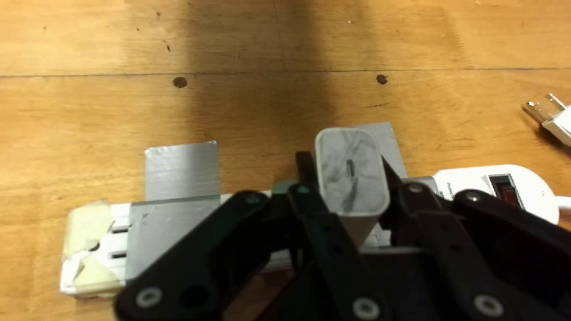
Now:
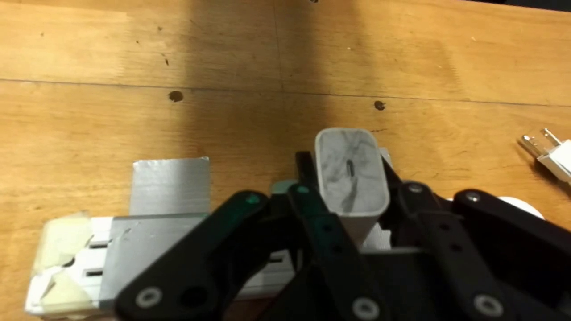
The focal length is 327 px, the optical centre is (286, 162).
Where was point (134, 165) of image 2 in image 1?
[146, 152]
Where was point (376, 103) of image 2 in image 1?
[379, 77]
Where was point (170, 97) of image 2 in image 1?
[174, 83]
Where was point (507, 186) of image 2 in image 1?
[511, 153]
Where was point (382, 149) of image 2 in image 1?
[386, 124]
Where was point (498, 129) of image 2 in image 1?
[502, 97]
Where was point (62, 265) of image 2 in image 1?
[89, 250]
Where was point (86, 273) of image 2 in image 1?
[111, 256]
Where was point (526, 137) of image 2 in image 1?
[531, 103]
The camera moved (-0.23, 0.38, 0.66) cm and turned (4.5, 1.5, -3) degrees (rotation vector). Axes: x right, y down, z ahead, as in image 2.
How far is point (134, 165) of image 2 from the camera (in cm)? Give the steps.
Match in image 1: (146, 152)
Lens distortion: small
Without the rotation = (146, 152) rotated by (-4.5, -1.5, 3) degrees = (136, 170)
Shift in y = 170 - 165 = 5 px, too small to triangulate
Estimated depth ≈ 20.9 cm
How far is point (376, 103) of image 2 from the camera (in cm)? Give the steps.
Match in image 1: (379, 77)
Lens distortion: small
Without the rotation = (379, 77) rotated by (-4.5, -1.5, 3) degrees = (372, 109)
Shift in y = 109 - 103 = 6 px, too small to triangulate
Estimated depth ≈ 27.3 cm
